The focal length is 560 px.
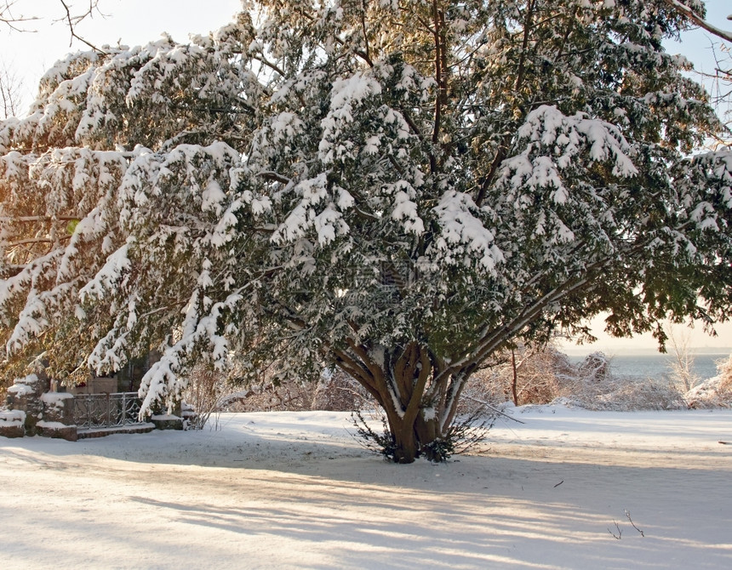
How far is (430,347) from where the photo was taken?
793 cm

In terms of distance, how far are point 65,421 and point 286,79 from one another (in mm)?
9759

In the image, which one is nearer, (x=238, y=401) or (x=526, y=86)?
(x=526, y=86)

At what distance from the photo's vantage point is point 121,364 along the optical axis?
7.27 m

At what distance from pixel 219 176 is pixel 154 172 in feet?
2.48

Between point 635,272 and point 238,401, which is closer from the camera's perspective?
point 635,272

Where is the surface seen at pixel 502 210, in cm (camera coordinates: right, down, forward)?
(195, -106, 804)

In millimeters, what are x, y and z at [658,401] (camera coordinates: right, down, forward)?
(10795, 4321, 20797)

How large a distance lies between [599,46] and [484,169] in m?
2.30

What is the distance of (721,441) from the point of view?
12633mm

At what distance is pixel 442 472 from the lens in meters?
8.99

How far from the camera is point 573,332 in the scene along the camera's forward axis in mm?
11477

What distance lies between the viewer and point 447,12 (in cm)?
793

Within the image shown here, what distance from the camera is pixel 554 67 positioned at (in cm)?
776

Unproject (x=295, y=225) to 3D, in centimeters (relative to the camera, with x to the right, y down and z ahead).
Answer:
(-81, -69, 648)

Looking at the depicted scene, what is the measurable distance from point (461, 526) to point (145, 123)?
6957 mm

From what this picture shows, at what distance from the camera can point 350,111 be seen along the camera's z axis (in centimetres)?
652

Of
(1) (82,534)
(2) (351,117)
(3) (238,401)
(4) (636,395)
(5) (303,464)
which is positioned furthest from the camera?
(3) (238,401)

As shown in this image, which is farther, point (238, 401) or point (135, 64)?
point (238, 401)

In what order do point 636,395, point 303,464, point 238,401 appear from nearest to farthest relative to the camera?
point 303,464, point 636,395, point 238,401

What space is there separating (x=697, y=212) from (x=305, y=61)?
18.9 feet

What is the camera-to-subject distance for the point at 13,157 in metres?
7.43

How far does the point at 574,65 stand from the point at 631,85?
0.91 m
